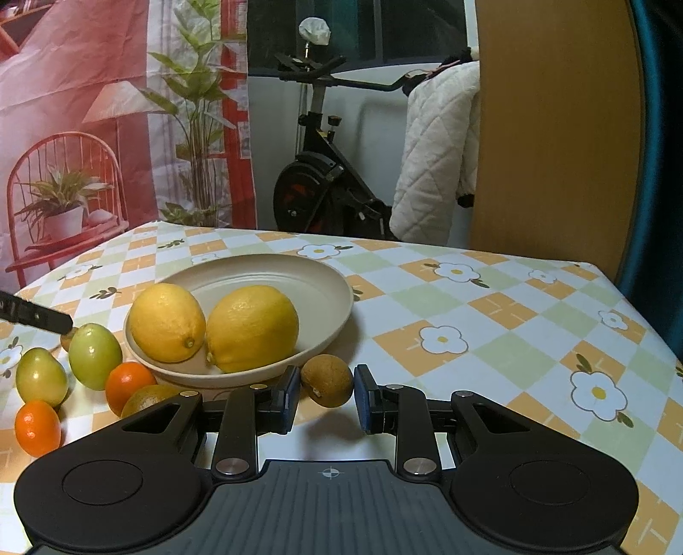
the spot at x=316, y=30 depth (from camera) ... 123.2 cm.
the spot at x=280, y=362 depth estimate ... 18.5 cm.
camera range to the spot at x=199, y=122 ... 91.7 cm.
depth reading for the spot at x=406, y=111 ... 114.7 cm.
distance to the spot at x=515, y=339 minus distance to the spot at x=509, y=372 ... 3.3 cm.
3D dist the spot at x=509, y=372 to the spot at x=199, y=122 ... 113.4 cm.
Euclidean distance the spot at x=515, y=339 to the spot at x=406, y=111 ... 123.9 cm.
